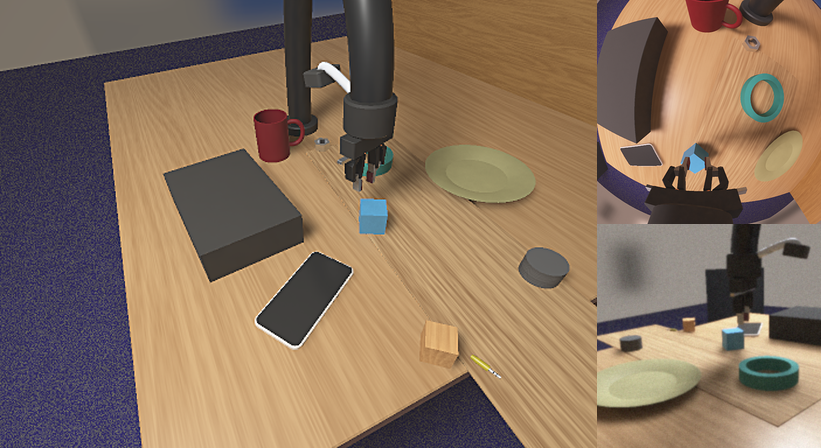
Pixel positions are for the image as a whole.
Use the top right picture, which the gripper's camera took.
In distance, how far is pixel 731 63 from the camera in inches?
7.13

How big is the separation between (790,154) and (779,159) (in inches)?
2.01

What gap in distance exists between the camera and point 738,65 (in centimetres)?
18.2

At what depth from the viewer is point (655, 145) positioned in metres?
0.221

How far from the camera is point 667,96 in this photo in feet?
0.639

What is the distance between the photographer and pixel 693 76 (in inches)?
7.38

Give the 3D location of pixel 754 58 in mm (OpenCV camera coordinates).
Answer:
(98, -116, 178)

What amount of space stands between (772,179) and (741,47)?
16.40 inches

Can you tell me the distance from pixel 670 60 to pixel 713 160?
252 millimetres

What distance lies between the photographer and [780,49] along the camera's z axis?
172mm

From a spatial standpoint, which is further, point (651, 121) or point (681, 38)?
point (651, 121)

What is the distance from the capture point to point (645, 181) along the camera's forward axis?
0.259 metres

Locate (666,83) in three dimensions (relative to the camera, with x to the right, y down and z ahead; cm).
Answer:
(-8.8, -6.0, 18.9)

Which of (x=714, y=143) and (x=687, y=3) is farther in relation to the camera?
(x=714, y=143)

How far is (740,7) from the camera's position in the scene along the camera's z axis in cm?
13.5

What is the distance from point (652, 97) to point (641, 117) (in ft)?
0.173

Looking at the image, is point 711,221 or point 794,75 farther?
point 794,75
